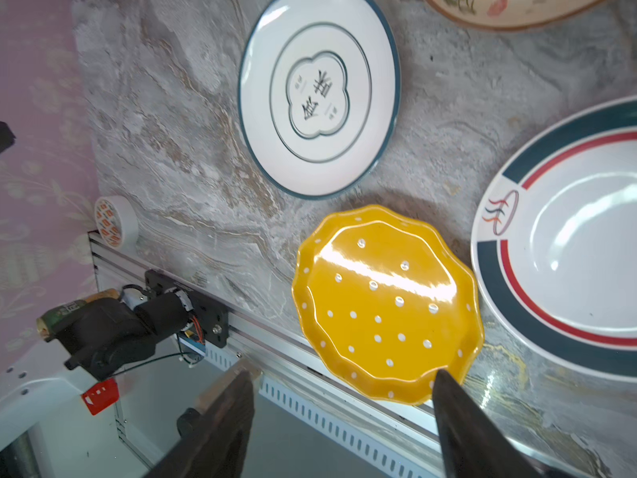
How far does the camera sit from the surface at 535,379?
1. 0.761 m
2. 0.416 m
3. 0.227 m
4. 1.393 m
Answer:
3
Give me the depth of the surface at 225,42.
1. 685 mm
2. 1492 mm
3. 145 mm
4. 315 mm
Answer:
4
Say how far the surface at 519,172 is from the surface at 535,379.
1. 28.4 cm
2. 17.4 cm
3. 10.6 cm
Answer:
2
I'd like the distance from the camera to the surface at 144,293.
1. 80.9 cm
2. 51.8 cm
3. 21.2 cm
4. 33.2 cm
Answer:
2
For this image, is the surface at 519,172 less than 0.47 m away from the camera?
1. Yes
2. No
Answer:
1
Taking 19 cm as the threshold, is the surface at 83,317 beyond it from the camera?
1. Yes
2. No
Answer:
1
